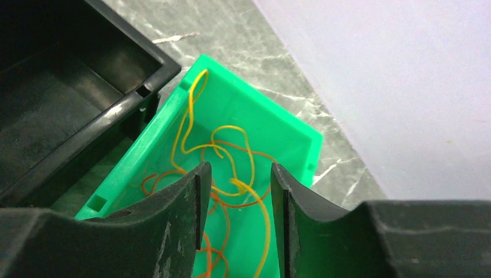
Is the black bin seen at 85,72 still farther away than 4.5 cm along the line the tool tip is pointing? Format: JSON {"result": true}
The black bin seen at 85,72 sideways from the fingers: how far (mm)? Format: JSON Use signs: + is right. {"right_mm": -140}
